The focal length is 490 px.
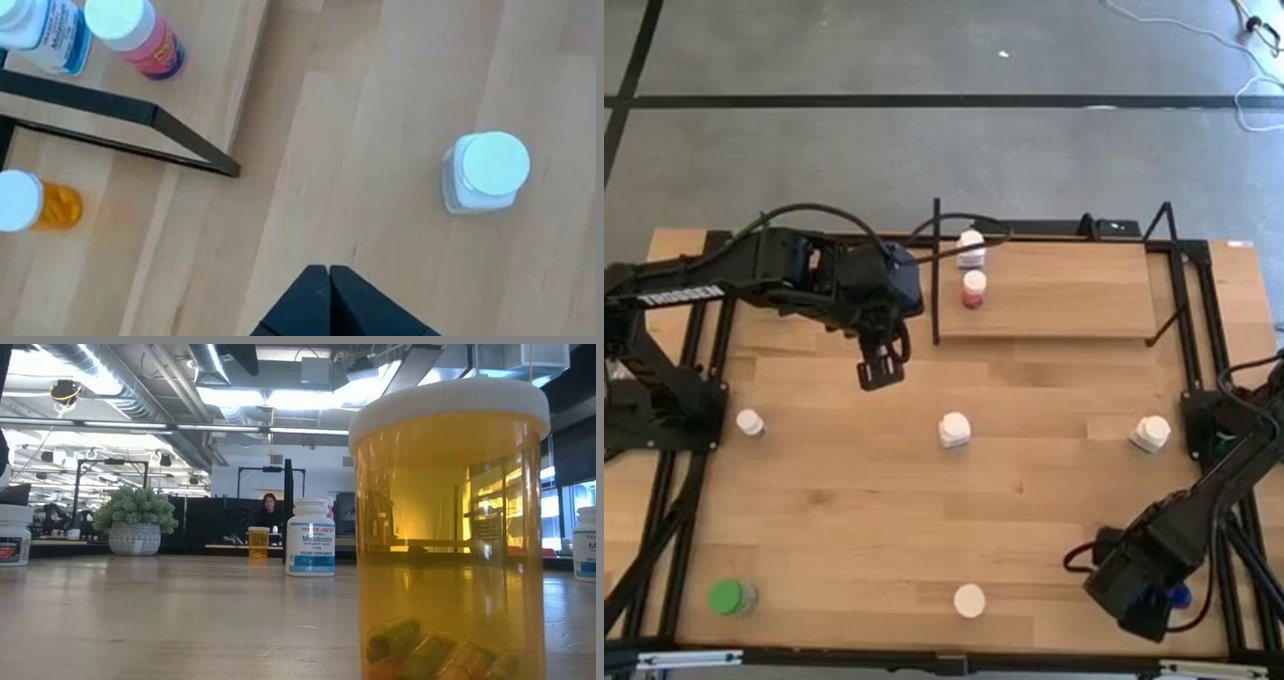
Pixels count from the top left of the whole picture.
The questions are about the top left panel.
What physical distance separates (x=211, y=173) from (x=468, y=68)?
0.222m

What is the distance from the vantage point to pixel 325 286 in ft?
0.296

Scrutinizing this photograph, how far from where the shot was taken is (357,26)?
41.0 cm

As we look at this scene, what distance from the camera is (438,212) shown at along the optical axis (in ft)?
1.240

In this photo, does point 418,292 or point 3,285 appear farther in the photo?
point 3,285

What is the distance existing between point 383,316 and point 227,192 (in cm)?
32.8

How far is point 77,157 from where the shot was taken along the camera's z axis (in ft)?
1.359

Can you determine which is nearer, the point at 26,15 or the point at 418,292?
the point at 26,15

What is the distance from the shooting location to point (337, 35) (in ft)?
1.347

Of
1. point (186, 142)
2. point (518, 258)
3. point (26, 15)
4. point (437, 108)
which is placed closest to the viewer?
point (186, 142)

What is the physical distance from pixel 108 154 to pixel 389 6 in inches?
10.38

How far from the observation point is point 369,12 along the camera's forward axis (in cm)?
41.1

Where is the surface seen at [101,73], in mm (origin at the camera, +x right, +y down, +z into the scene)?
(-152, -73, 376)

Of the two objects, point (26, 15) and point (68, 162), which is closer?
point (26, 15)

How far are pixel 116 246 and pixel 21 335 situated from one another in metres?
0.112

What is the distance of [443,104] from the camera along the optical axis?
1.288 ft

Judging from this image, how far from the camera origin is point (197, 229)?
1.291ft

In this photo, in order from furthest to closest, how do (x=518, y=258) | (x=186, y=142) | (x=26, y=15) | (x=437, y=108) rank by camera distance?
(x=437, y=108) → (x=518, y=258) → (x=26, y=15) → (x=186, y=142)

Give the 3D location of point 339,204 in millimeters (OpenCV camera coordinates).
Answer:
(32, 29, 387)

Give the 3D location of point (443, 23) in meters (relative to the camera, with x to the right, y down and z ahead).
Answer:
(0.116, -0.115, 0.404)

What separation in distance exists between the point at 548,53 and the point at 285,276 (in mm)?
270

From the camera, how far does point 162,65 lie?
34.5 cm

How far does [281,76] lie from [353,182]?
10.7 centimetres
